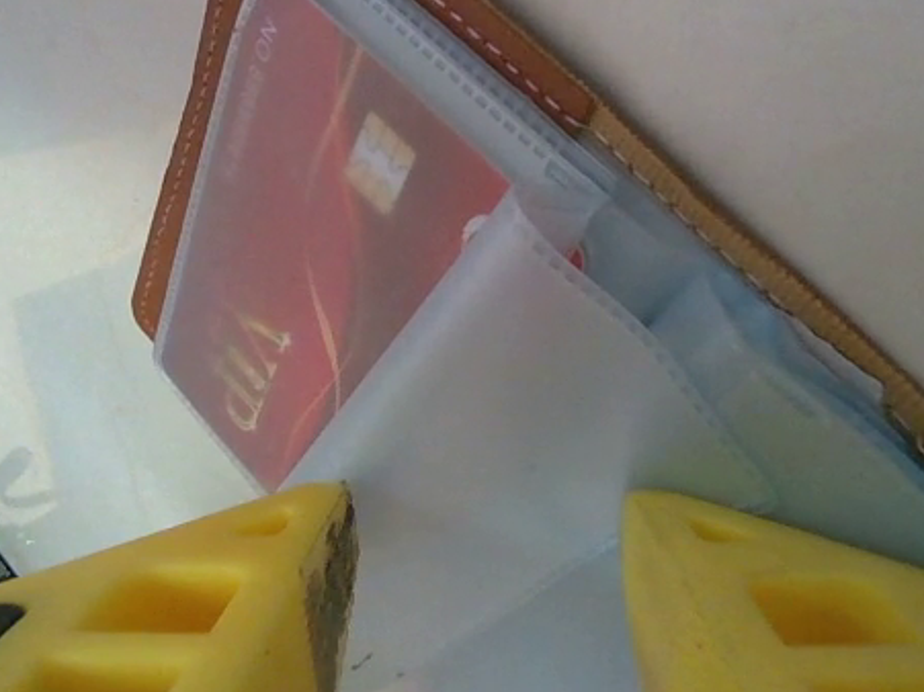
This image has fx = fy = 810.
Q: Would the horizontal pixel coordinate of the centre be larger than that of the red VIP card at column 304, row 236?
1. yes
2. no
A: 1
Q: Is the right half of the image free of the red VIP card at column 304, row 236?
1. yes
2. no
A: 1
